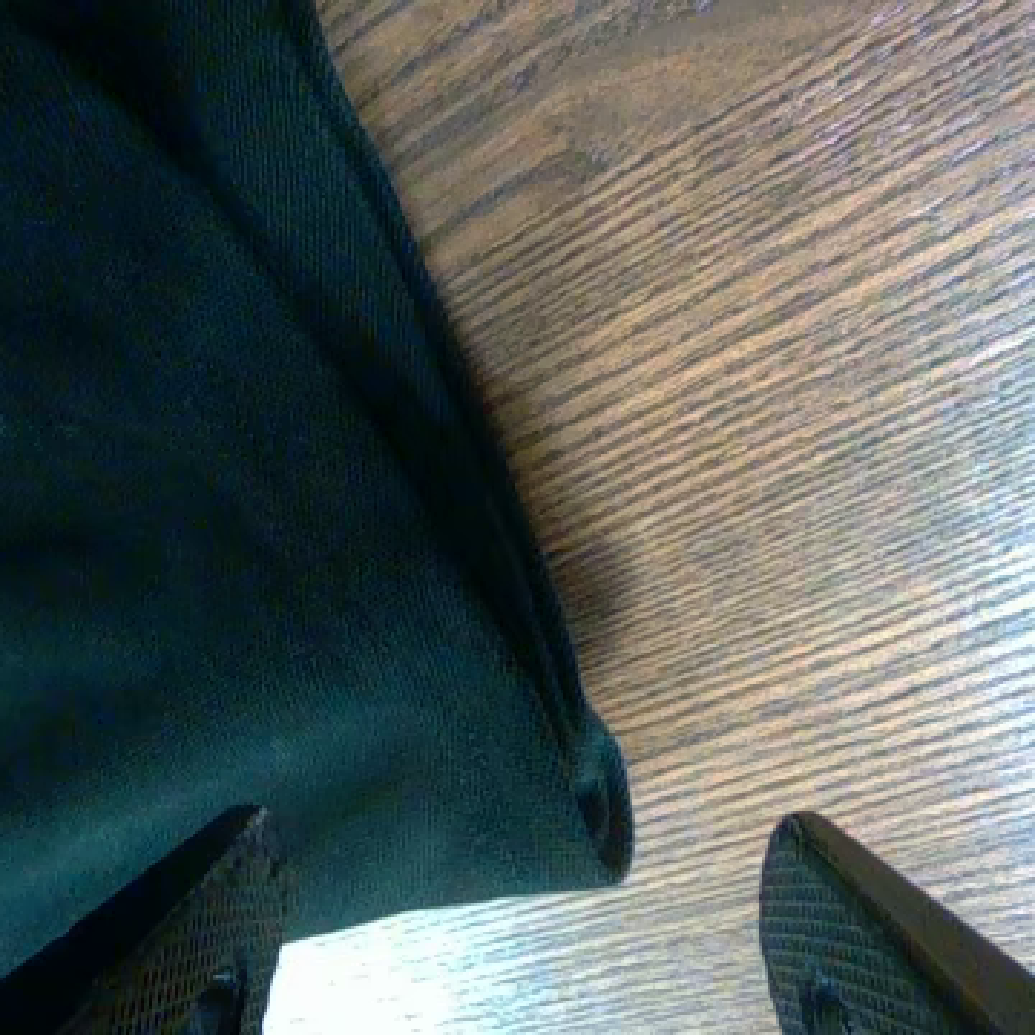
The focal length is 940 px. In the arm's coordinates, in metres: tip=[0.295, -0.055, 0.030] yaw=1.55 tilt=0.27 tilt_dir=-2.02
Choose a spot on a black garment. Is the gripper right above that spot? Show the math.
Black garment: pixel (79, 576)
Going straight down, the gripper lands at: (591, 676)
Offset right in the picture ≈ -0.082 m
Offset up in the picture ≈ 0.007 m
Picture right, in the arm's axes = (cos(yaw), sin(yaw)) = (cos(1.55), sin(1.55)) = (0.021, 1.000)
Picture up, in the arm's axes = (-sin(yaw), cos(yaw)) = (-1.000, 0.021)
Move = offset right * picture right + offset up * picture up = -0.082 * (0.021, 1.000) + 0.007 * (-1.000, 0.021) = (-0.009, -0.082) m
Goal = tip + move = (0.295, -0.055) + (-0.009, -0.082) = (0.286, -0.137) m
Distance to move = sqrt((-0.009)^2 + (-0.082)^2) = 0.082 m
Lined up (within 0.02 m)? 0.082 >= 0.02, so no
